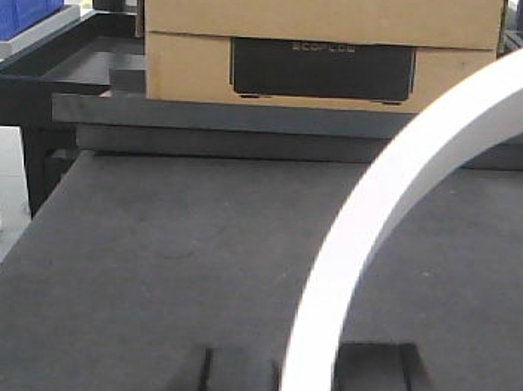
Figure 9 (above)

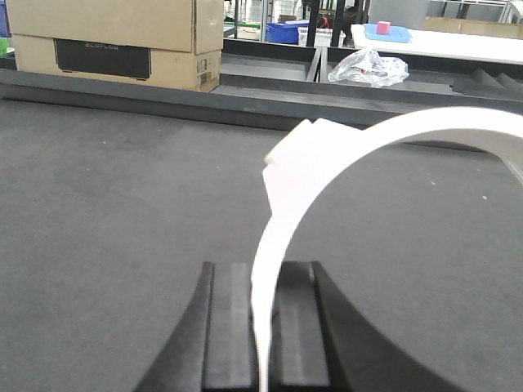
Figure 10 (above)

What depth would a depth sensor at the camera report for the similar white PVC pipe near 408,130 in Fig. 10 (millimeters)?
Around 127 mm.
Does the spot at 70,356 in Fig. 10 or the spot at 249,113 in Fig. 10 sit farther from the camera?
The spot at 249,113 in Fig. 10, by depth.
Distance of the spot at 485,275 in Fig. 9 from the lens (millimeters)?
Roughly 735 mm.
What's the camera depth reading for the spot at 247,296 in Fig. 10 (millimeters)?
Maybe 96 mm.
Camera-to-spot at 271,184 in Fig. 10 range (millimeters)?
About 150 mm.
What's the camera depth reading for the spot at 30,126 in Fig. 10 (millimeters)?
It's about 963 mm away.
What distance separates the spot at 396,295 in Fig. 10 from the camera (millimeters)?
Roughly 546 mm from the viewpoint.
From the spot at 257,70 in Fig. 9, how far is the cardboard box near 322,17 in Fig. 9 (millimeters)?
It's about 109 mm.
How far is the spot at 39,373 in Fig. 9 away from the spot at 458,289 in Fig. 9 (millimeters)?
387 mm
